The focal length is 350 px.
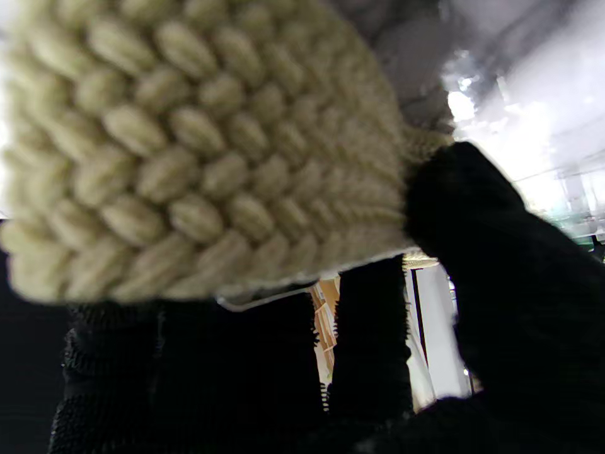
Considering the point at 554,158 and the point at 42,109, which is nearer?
the point at 42,109

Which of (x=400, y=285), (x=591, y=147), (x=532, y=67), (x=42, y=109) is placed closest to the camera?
(x=42, y=109)

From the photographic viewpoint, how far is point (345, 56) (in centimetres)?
5.9

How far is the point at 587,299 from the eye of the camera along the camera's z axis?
56mm

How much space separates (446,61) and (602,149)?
0.408 feet

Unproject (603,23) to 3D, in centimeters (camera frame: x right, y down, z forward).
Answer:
(5.6, -3.8, 6.9)

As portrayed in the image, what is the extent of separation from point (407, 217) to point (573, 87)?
0.054 meters

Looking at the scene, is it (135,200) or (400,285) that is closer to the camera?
(135,200)

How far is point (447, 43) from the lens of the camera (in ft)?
0.220

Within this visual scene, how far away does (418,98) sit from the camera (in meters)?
0.087

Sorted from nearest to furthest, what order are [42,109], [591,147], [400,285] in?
[42,109], [400,285], [591,147]

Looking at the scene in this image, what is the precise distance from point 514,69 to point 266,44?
6.0 centimetres

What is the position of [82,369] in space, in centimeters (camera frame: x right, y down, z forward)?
(-5.7, 3.7, 8.3)

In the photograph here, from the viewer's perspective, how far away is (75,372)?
0.273 ft

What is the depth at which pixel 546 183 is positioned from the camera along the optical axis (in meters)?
0.204

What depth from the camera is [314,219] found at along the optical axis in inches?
2.39

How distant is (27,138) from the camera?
45mm

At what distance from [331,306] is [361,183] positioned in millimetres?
1089

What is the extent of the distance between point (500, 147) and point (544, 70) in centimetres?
5.2

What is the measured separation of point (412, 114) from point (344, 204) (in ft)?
0.141

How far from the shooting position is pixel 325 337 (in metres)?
1.034

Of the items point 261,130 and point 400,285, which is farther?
point 400,285

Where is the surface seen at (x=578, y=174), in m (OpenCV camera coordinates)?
(0.146, -0.028, 0.197)
